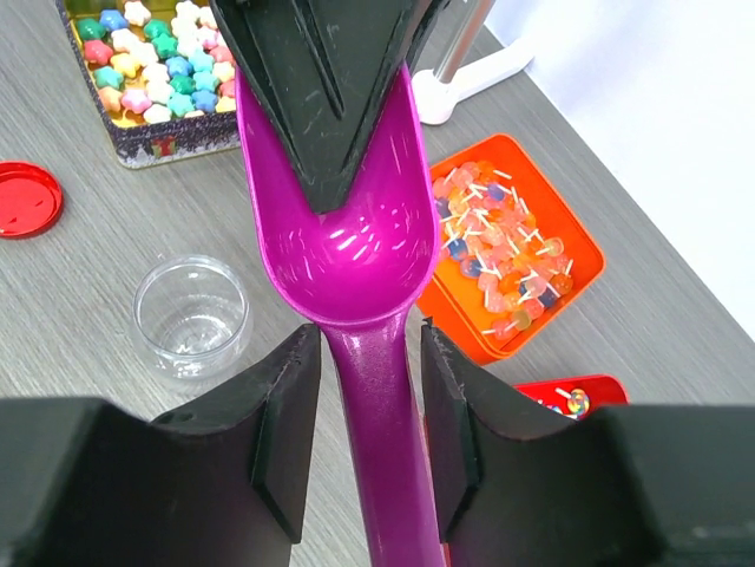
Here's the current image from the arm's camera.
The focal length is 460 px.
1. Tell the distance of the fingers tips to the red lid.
36.6 cm
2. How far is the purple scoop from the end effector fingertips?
2.7 cm
